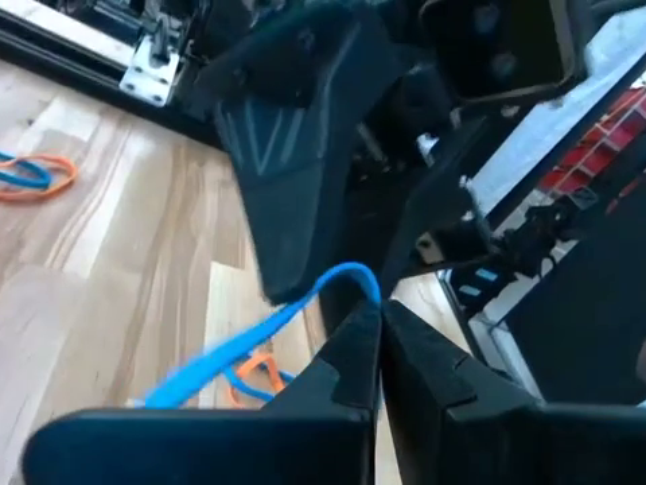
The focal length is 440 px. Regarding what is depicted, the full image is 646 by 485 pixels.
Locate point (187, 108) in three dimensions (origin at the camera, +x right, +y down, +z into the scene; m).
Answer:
(-0.159, -0.158, 0.522)

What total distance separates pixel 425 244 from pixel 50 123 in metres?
0.39

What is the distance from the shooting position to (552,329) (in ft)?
6.62

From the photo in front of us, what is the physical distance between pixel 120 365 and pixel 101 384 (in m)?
0.02

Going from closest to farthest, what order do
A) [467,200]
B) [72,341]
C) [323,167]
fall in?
[323,167], [467,200], [72,341]

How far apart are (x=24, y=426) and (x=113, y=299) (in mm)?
101

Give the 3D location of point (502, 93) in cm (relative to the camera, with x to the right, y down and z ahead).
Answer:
(6.7, -5.5, 15.9)

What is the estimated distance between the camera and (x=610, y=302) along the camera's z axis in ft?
5.86

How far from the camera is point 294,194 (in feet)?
0.37

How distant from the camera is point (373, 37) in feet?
0.40

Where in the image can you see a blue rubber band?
(245, 353)

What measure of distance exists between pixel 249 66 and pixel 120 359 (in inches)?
9.10

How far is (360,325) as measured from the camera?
88 mm

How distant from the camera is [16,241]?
1.023ft

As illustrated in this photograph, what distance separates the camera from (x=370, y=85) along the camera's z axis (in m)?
0.13

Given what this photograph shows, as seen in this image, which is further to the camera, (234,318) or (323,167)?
(234,318)

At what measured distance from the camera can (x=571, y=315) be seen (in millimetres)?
1948

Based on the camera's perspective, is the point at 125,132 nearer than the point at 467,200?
No
